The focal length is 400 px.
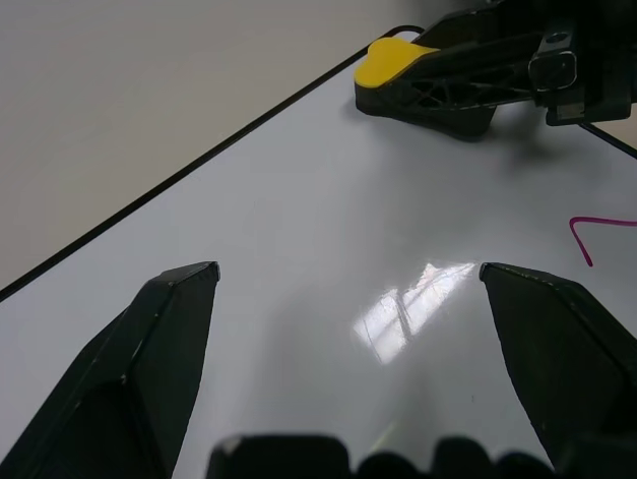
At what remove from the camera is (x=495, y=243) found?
0.586 ft

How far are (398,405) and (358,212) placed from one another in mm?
85

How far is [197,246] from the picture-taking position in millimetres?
176

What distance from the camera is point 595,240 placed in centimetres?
17.8

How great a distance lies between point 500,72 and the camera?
0.479 ft

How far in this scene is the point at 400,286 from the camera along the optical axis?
6.63 inches

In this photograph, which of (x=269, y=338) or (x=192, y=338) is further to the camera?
(x=269, y=338)

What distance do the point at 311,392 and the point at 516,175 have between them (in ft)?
0.464

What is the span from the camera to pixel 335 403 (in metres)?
0.145

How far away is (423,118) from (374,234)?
75 millimetres

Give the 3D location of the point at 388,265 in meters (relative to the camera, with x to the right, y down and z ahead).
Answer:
(0.030, 0.011, 0.173)

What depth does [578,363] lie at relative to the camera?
68 millimetres

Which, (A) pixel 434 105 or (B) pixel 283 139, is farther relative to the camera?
(B) pixel 283 139

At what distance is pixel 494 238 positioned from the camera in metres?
0.180

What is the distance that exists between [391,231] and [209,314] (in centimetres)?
10.5

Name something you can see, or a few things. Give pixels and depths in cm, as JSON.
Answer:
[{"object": "drawings", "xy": [601, 221], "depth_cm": 18.3}]

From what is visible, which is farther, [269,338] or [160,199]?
[160,199]

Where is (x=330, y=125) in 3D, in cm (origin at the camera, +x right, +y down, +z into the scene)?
(0.6, -6.0, 21.4)
